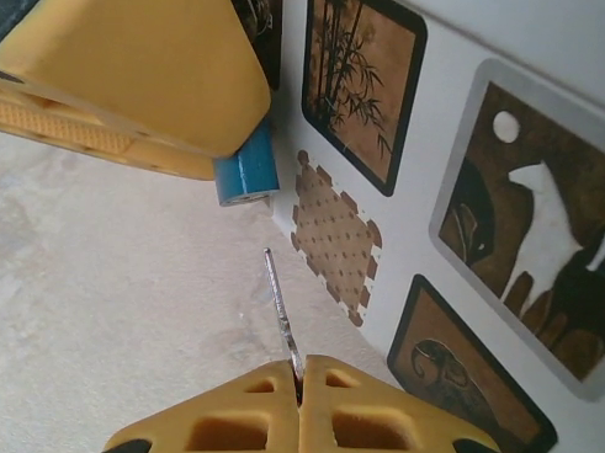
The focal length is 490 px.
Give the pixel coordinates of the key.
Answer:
(281, 308)

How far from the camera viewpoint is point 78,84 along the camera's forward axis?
64 millimetres

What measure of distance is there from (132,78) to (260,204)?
0.468 feet

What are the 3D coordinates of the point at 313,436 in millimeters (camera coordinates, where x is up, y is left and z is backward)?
(-28, -1, -66)

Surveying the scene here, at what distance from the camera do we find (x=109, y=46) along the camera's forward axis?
2.56 inches

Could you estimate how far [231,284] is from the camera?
0.193m

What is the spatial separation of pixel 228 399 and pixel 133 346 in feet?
0.413

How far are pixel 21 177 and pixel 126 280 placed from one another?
0.107 metres

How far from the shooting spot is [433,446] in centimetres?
6.4

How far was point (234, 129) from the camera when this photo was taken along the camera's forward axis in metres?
0.088

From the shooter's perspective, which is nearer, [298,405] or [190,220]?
[298,405]

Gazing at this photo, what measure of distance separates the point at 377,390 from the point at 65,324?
6.49 inches

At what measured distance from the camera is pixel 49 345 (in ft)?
0.649

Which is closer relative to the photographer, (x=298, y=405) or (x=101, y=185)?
(x=298, y=405)

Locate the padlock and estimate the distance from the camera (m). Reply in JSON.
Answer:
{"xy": [247, 175], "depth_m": 0.096}

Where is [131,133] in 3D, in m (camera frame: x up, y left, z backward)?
(0.015, 0.028, -0.078)

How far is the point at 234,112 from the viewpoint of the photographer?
8.6 cm

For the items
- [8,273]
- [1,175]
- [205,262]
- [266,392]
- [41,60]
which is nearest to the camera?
[41,60]

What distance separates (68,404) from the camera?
0.595ft
